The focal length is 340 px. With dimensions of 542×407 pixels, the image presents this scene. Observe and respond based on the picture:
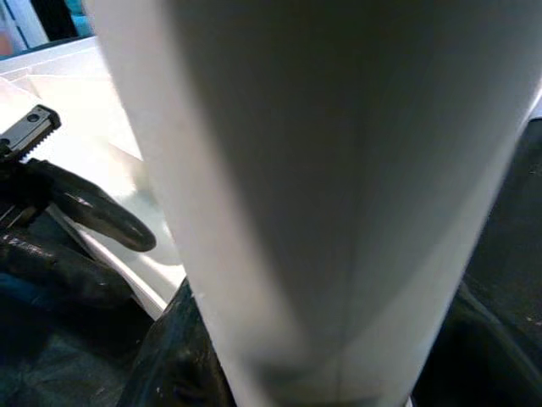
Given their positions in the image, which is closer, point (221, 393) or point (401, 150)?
point (401, 150)

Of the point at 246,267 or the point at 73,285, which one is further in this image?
the point at 73,285

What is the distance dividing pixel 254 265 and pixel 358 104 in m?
0.027

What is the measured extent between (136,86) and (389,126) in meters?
0.030

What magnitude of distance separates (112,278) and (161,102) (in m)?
0.140

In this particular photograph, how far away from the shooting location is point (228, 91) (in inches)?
1.45

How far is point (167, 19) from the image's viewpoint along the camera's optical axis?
3.3 centimetres

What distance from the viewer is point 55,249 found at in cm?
15.4

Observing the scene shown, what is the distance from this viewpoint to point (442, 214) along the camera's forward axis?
0.046 m

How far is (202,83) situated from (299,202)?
1.8 cm

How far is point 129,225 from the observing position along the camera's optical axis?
18.0 cm

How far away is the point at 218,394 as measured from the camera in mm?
61

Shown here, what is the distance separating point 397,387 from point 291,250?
0.115 ft

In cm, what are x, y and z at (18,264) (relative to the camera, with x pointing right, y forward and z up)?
(-11.1, 14.8, -2.9)

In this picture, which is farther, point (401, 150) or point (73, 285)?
point (73, 285)

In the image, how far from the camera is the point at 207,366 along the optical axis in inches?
2.37

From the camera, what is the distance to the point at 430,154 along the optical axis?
41 millimetres

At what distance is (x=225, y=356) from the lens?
60 millimetres

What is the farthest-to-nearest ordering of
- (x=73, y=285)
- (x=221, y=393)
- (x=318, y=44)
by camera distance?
(x=73, y=285), (x=221, y=393), (x=318, y=44)

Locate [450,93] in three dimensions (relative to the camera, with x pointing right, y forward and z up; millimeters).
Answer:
(20, 38, 12)

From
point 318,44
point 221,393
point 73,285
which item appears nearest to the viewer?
point 318,44

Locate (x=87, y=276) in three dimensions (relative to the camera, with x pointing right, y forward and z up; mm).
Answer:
(-82, 151, -34)

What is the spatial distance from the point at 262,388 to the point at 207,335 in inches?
0.53
